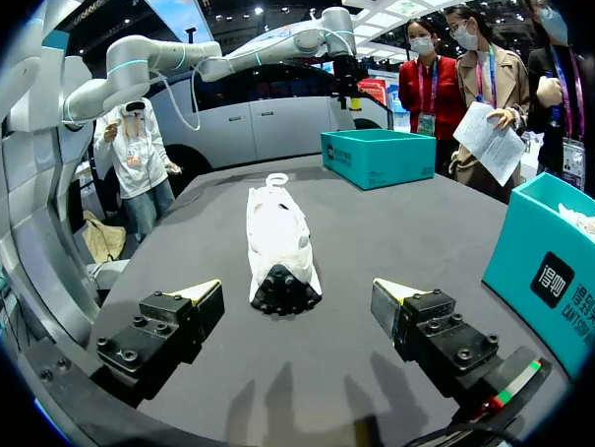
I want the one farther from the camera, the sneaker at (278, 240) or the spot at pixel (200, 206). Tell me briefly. Farther: the spot at pixel (200, 206)
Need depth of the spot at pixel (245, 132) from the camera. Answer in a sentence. That's 245 cm.
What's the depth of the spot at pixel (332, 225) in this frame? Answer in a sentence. That's 42 cm.
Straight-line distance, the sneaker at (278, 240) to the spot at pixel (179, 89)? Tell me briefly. About 292 cm.
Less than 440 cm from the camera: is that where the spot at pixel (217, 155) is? yes
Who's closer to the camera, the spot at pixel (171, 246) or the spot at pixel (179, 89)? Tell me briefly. Closer: the spot at pixel (171, 246)
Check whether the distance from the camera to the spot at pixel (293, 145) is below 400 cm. yes
